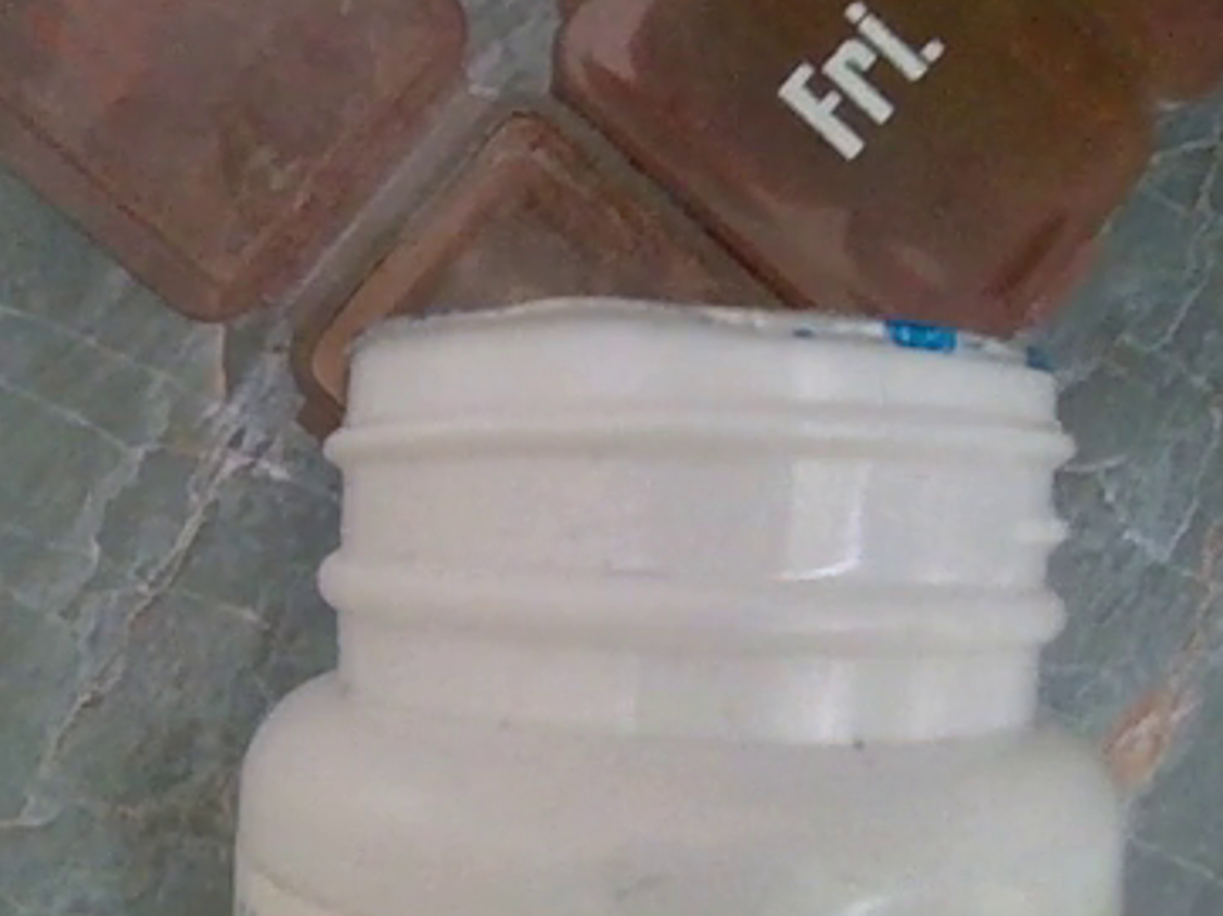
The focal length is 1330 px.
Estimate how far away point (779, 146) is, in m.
0.092
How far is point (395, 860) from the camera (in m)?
0.058
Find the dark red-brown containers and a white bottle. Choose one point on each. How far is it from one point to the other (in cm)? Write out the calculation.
Dark red-brown containers: at (537, 230), depth ≈ 9.2 cm
White bottle: at (685, 786), depth ≈ 5.7 cm
Difference in the image plane ≈ 3.4 cm
Depth difference = 9.2 − 5.7 = 3.5 cm
Straight-line distance = √(difference in the image plane² + depth difference²) = √(3.4² + 3.5²) = 4.9 cm
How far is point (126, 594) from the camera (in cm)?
10.9
